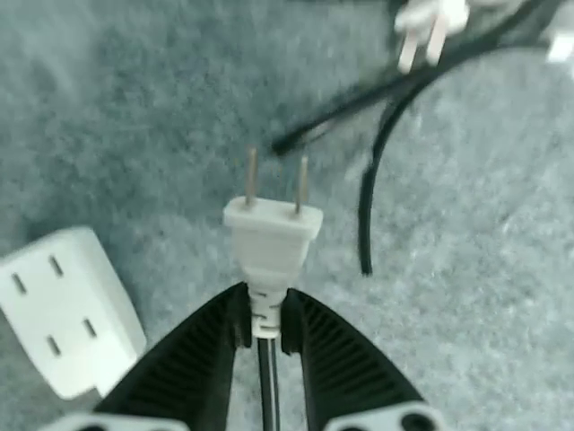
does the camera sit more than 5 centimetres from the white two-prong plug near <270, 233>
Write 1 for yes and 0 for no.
1

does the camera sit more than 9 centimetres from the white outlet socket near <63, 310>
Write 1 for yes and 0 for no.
1

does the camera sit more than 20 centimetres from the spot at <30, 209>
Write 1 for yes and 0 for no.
0

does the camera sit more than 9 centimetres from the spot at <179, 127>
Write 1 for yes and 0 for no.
1

